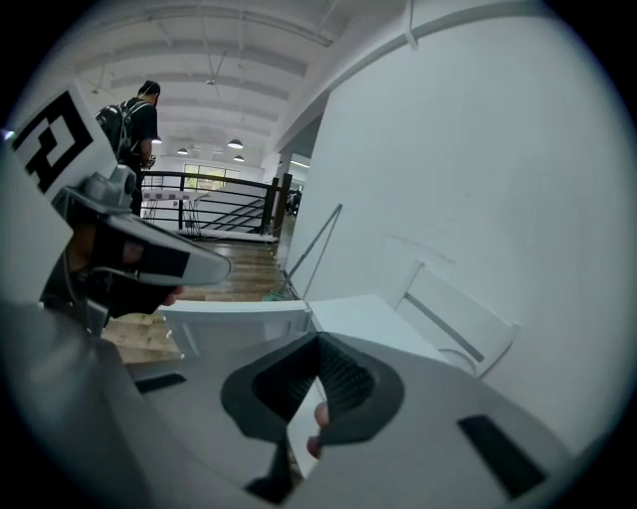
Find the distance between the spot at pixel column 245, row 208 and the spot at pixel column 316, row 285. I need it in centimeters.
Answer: 208.4 centimeters
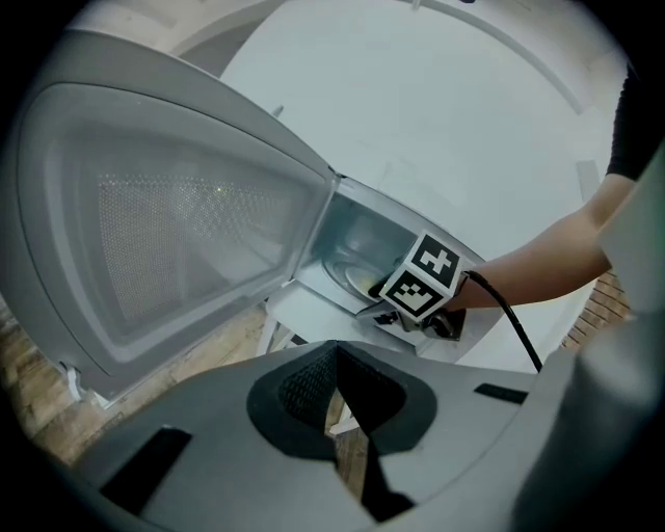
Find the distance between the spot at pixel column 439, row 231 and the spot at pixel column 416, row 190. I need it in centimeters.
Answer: 35.9 centimeters
